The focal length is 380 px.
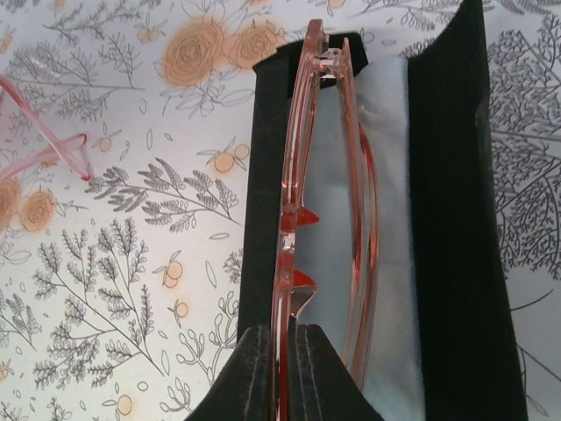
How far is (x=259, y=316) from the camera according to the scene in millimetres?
131

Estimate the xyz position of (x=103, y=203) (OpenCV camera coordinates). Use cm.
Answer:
(-10.4, -0.4, 22.1)

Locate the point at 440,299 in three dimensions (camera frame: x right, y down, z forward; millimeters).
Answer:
(51, 28, 119)

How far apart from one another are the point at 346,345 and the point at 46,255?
194 mm

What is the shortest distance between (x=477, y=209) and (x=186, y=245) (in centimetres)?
13.6

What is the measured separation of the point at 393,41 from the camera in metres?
0.176

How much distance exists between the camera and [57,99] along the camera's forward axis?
0.860ft

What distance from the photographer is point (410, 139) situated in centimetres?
14.4

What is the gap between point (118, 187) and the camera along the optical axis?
21.9 centimetres

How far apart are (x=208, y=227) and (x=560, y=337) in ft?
0.491

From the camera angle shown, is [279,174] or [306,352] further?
[279,174]

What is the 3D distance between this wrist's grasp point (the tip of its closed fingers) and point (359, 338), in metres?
0.048

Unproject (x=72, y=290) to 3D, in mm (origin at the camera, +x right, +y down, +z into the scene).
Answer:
(-120, 46, 214)

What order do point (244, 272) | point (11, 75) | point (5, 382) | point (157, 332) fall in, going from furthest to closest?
point (11, 75)
point (5, 382)
point (157, 332)
point (244, 272)

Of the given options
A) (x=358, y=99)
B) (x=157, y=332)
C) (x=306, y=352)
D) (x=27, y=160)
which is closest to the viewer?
(x=306, y=352)

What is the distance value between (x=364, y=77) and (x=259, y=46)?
7.2 cm

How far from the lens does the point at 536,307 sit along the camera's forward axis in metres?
0.131

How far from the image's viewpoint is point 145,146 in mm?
219

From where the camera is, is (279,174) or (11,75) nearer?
(279,174)

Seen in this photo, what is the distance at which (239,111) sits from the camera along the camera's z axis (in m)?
0.200

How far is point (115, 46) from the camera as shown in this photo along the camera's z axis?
252 millimetres

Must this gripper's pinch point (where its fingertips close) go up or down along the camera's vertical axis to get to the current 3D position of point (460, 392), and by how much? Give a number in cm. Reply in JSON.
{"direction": "down", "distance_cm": 1.9}

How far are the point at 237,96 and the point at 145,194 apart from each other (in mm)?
74

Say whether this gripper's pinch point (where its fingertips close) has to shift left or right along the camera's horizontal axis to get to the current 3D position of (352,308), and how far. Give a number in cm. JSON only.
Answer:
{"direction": "right", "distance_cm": 2.5}

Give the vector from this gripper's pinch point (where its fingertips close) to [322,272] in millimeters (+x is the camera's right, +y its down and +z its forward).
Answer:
(15, -11, 50)

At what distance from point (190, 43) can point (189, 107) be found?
0.144ft
